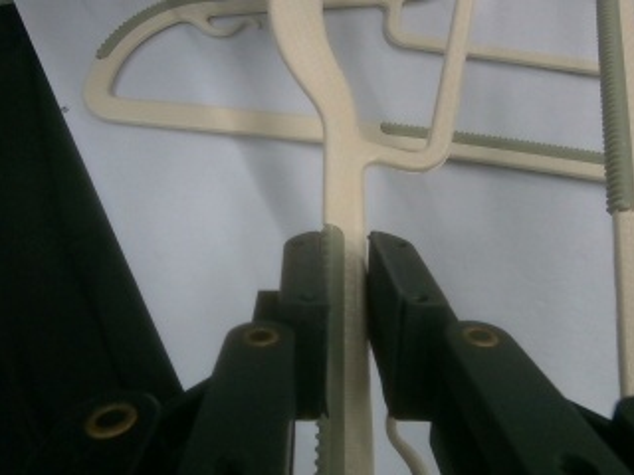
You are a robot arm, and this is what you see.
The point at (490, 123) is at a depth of 0.20 meters.
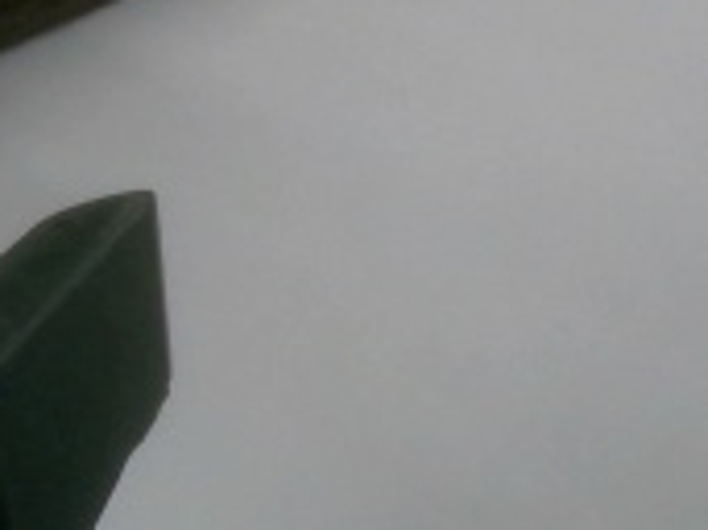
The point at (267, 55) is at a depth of 0.41 meters.
